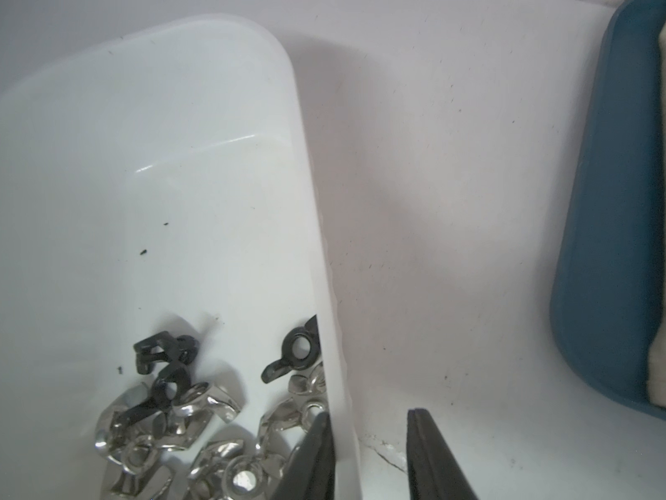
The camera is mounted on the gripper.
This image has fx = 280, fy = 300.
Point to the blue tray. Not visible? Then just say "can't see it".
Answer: <610, 216>
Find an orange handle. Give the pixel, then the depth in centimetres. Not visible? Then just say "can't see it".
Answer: can't see it
